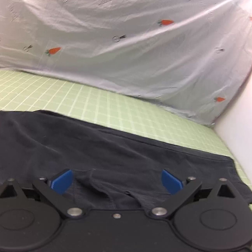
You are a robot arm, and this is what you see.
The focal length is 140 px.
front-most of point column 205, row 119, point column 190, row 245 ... Point column 190, row 245
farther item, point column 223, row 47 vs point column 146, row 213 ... Point column 223, row 47
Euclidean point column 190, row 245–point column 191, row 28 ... 0.709 meters
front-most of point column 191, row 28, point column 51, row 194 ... Point column 51, row 194
